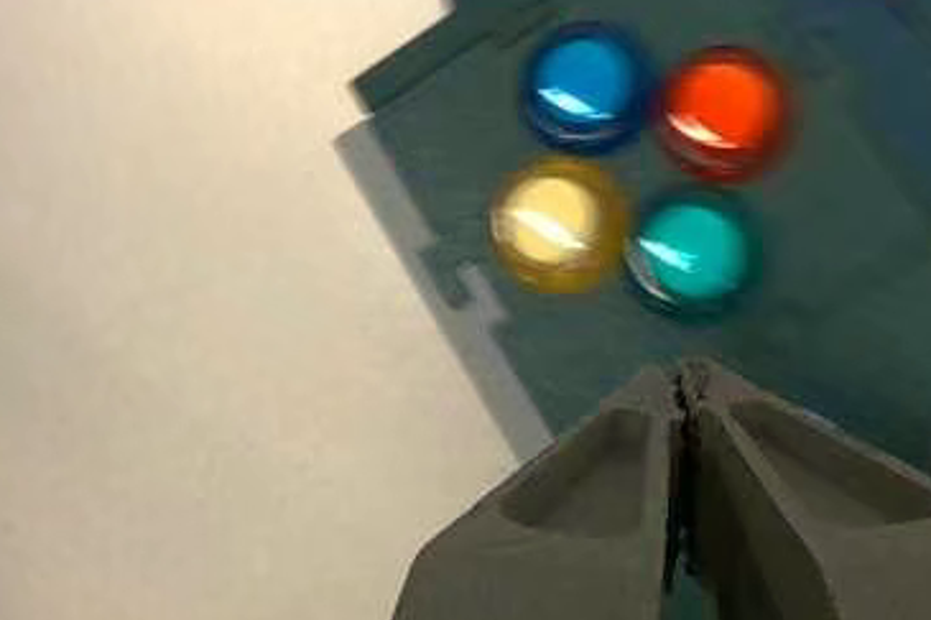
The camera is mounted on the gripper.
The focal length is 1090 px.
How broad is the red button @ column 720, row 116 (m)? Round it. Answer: Approximately 0.03 m.
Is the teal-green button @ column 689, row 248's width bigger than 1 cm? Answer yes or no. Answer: Yes.
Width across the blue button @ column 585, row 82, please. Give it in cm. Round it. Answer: My estimate is 3 cm.
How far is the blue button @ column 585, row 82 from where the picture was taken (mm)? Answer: I'd say 251 mm.
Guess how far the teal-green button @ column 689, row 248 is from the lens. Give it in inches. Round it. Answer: The teal-green button @ column 689, row 248 sits about 9 in away.
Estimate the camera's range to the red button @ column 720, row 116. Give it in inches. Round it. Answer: Its depth is about 10 in.
